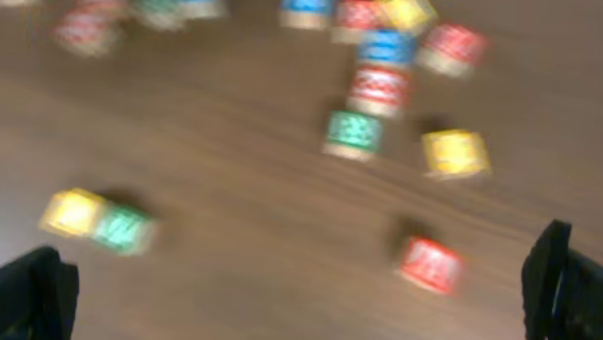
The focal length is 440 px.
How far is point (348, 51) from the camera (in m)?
0.43
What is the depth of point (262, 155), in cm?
39.6
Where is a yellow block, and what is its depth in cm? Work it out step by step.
Position in the image: (455, 151)
Edges: (451, 130), (460, 176)
Size in the image = sqrt((460 - 451)^2 + (176 - 130)^2) = 47 px
Physical size: about 3.8 cm
Depth = focal length * physical size / size in the image = 440 * 3.8 / 47 = 35.6 cm
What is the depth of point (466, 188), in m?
0.37
